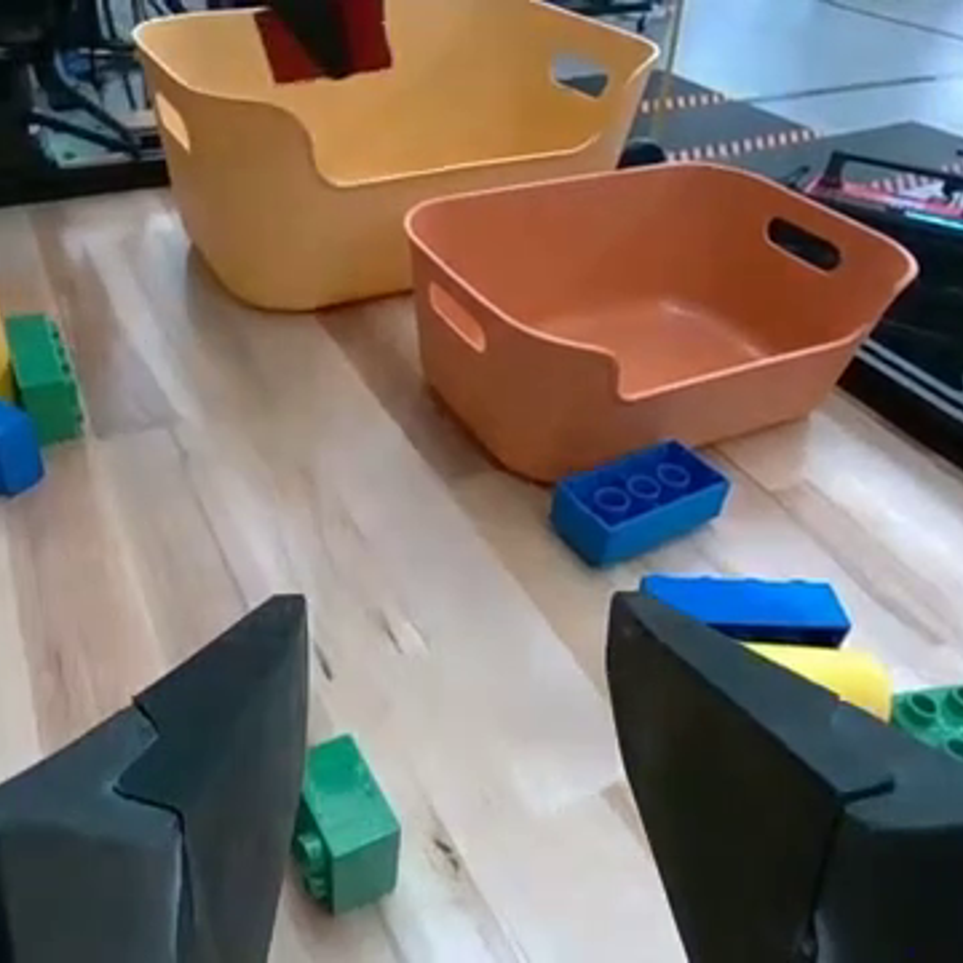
[request] Nudge the green block near <346, 814> a little leftward in the picture: are the blue block near <640, 501> and the green block near <346, 814> then closer together or further apart?
[reply] further apart
[request] If the camera had to dodge the blue block near <640, 501>, which way should it dodge, left or right?
[reply] left
[request] Trimming the image from the bottom edge upward, which of the green block near <346, 814> or the blue block near <640, 501> stays visible longer?
[reply] the blue block
[request] Compared with the orange bin near <654, 308>, is the blue block near <640, 501> the object that calls for a wider grip from the robot hand?
[reply] no
